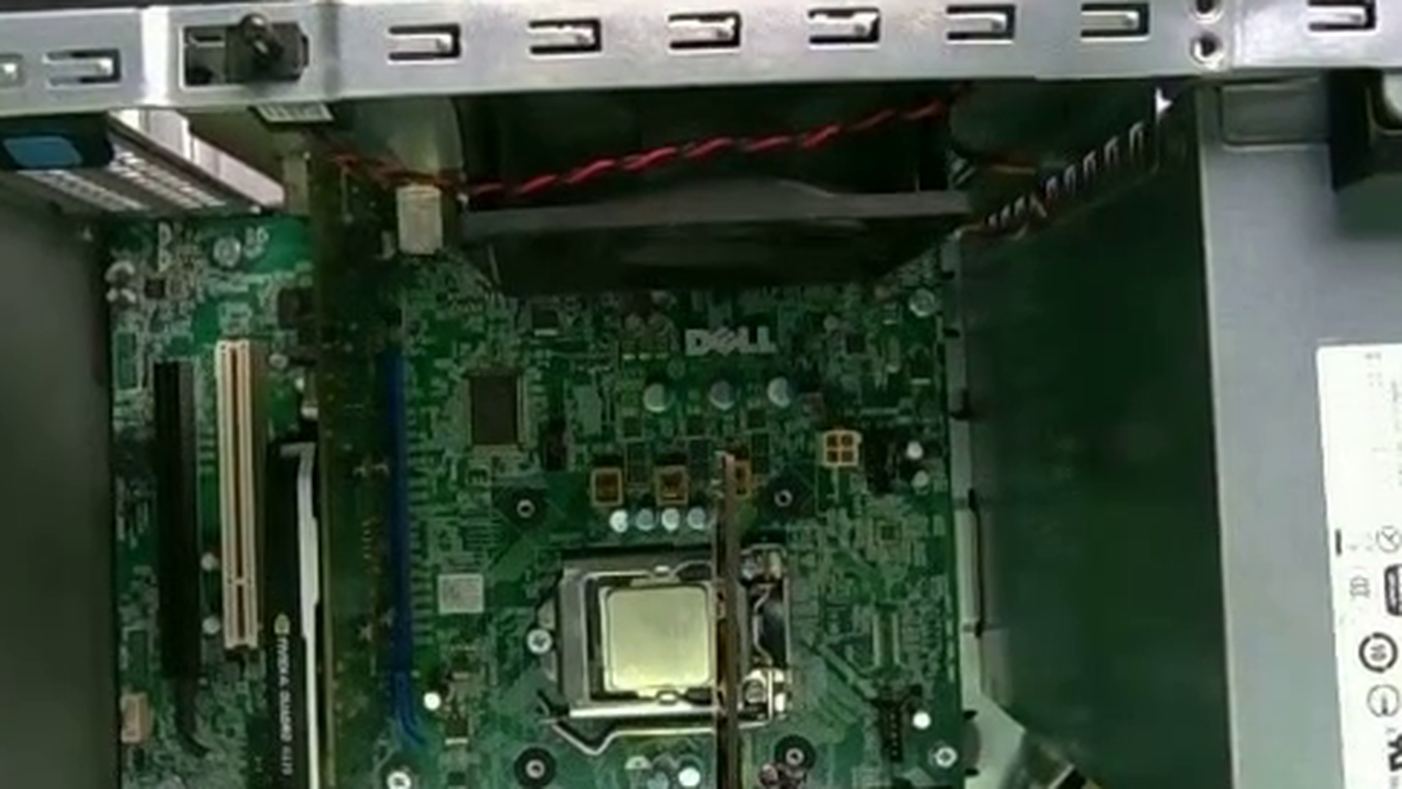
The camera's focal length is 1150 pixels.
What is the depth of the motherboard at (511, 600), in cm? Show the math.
Actual size: about 24.3 cm
Edge pixels: (119, 613), (951, 586)
Apparent size = sqrt((951 - 119)^2 + (613 - 586)^2) = 832 px
Depth = focal length * actual size / apparent size = 1150 * 24.3 / 832 = 33.6 cm
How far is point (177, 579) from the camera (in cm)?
32.5
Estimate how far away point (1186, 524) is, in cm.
20.7
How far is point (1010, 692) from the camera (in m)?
0.32
